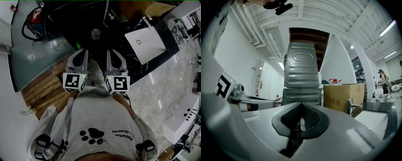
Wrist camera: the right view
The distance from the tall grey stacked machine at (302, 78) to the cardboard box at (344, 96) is 549 mm.
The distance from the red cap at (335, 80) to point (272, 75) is 2961 mm.
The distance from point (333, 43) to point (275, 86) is 3706 mm.
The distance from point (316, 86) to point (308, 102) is 227 mm.
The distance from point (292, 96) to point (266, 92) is 2136 mm.
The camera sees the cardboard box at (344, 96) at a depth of 421 mm.
